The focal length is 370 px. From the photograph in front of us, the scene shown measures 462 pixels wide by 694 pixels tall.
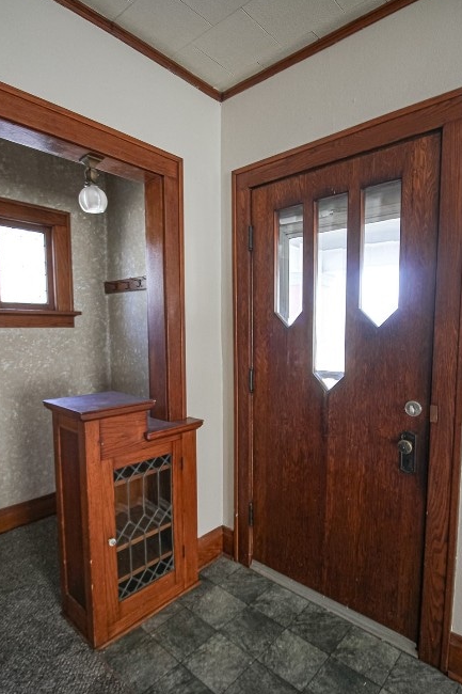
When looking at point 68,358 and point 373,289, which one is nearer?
point 373,289

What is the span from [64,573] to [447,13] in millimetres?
2859

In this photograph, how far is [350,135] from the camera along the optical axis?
5.62ft

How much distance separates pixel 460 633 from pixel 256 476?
1.10 m

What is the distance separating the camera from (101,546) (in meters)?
1.59

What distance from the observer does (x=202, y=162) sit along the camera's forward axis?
2147 millimetres

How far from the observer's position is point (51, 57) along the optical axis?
5.10 ft

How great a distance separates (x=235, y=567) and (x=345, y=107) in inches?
97.2

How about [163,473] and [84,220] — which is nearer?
[163,473]

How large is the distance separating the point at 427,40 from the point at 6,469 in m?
3.34

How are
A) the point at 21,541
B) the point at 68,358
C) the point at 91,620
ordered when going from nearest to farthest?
1. the point at 91,620
2. the point at 21,541
3. the point at 68,358

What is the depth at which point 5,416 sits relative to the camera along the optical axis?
2638 millimetres

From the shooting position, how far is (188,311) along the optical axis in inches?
82.6

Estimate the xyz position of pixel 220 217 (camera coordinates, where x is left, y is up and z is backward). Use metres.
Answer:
(0.06, 0.76, -2.25)

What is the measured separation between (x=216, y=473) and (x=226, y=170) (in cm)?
180

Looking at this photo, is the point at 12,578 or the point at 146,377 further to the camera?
the point at 146,377

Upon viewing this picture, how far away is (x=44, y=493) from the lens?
282cm

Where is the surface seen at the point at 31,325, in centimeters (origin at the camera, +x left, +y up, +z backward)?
(148, 16, -277)

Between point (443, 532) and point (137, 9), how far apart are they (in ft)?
8.21

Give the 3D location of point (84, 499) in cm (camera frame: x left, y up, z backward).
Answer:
(62, -65, -155)

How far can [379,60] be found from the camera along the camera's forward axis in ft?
5.38

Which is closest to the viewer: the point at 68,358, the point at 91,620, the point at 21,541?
the point at 91,620

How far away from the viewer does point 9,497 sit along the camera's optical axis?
2.64 metres
